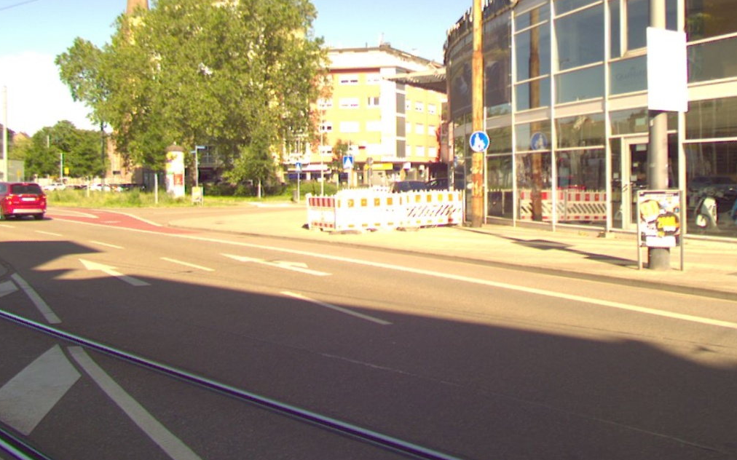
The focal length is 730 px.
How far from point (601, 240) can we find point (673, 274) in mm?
5744

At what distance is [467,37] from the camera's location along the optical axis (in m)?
24.8

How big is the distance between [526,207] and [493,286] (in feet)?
42.7

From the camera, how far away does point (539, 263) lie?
1310cm

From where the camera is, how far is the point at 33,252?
16915 mm

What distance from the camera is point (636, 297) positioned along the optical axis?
31.4 ft

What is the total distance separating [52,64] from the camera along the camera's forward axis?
7420 cm

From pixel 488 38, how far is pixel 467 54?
7.48 ft

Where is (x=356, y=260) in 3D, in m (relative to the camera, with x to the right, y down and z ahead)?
(-0.24, 0.60, 14.92)

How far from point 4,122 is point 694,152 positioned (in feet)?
195

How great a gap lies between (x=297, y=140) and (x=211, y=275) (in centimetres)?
5345

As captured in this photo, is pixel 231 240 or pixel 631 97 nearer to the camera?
pixel 631 97

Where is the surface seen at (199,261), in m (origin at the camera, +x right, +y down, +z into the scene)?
(-3.37, 0.60, 14.63)

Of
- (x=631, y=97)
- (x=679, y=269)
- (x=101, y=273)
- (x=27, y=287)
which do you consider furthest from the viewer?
(x=631, y=97)

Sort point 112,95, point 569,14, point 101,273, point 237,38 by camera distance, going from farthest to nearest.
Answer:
point 112,95 → point 237,38 → point 569,14 → point 101,273

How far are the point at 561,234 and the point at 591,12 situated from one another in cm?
596

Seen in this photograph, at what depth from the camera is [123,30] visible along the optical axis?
7797cm

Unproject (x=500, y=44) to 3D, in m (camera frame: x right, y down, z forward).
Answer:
(3.98, -5.45, 21.54)

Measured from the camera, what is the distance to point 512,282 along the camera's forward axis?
11080mm

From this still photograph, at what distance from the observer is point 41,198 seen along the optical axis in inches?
1252

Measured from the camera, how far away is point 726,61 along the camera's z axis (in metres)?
14.1

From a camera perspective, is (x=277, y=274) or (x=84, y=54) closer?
(x=277, y=274)
